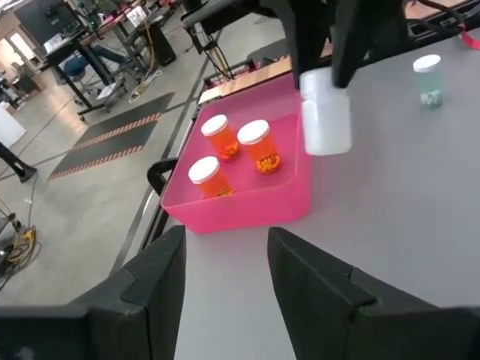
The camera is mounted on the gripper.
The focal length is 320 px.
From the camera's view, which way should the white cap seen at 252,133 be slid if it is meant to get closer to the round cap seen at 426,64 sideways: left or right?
Right.
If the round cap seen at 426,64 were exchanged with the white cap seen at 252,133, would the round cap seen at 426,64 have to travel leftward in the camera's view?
Yes.
